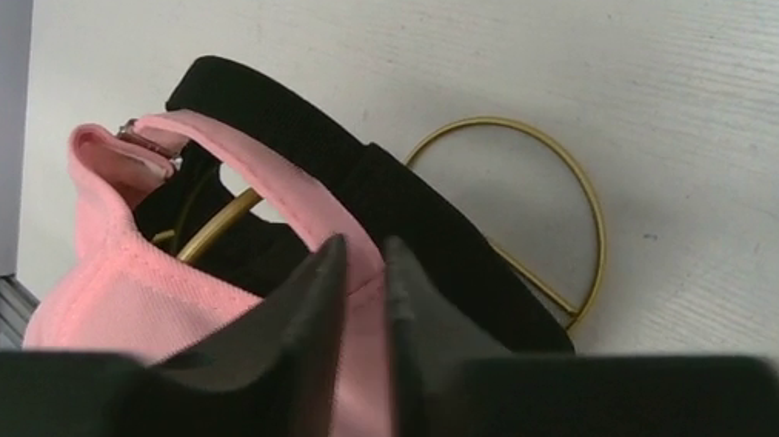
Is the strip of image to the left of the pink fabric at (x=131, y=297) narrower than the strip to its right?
Yes.
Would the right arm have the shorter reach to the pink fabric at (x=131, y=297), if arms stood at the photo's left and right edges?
No.
